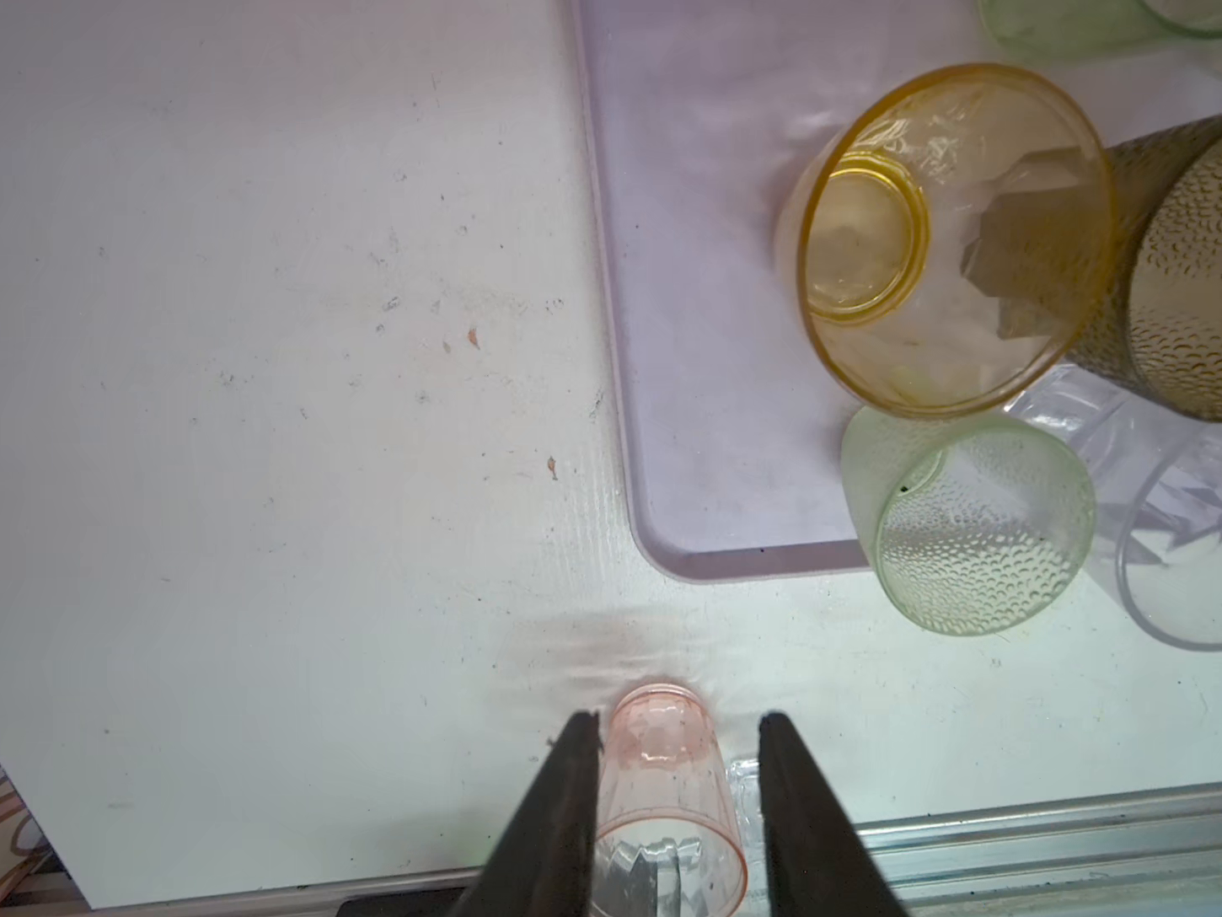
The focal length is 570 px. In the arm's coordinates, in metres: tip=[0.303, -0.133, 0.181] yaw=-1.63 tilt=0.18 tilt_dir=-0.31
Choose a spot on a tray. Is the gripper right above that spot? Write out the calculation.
Tray: at (743, 40)
Spot straight below the gripper: (658, 437)
Gap right in the picture ≈ 0.033 m
Gap up in the picture ≈ 0.146 m
Picture right, in the arm's axes = (cos(yaw), sin(yaw)) = (cos(-1.63), sin(-1.63)) = (-0.059, -0.998)
Picture up, in the arm's axes = (-sin(yaw), cos(yaw)) = (0.998, -0.059)
Move = gap right · picture right + gap up · picture up = 0.033 · (-0.059, -0.998) + 0.146 · (0.998, -0.059) = (0.144, -0.042) m
New position = tip + move = (0.303, -0.133) + (0.144, -0.042) = (0.447, -0.175) m
Length of the move = √(0.144² + (-0.042)²) = 0.150 m
Lined up (within 0.02 m)? 0.150 ≥ 0.02, so no
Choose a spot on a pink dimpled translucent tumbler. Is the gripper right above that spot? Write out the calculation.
Pink dimpled translucent tumbler: at (670, 865)
Spot straight below the gripper: (658, 437)
Gap right in the picture ≈ 0.002 m
Gap up in the picture ≈ -0.170 m
Picture right, in the arm's axes = (cos(yaw), sin(yaw)) = (cos(-1.63), sin(-1.63)) = (-0.059, -0.998)
Picture up, in the arm's axes = (-sin(yaw), cos(yaw)) = (0.998, -0.059)
Move = gap right · picture right + gap up · picture up = 0.002 · (-0.059, -0.998) + (-0.170) · (0.998, -0.059) = (-0.170, 0.008) m
New position = tip + move = (0.303, -0.133) + (-0.170, 0.008) = (0.133, -0.125) m
Length of the move = √((-0.170)² + 0.008²) = 0.170 m
Lined up (within 0.02 m)? 0.170 ≥ 0.02, so no
